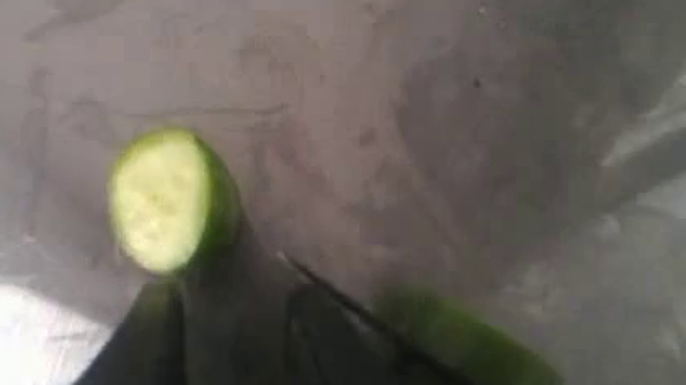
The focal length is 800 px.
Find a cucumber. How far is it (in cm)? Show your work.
Location: (172, 190)
Edge pixels: (138, 137), (200, 261)
Size in pixels = √((200 - 138)² + (261 - 137)²) = 139 px
True size ≈ 2.2 cm
Distance from the camera = focal length × true size / size in pixels = 800 × 2.2 / 139 = 12.7 cm
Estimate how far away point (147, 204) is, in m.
0.12
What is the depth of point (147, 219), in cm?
12.4
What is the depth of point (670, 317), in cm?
13.4
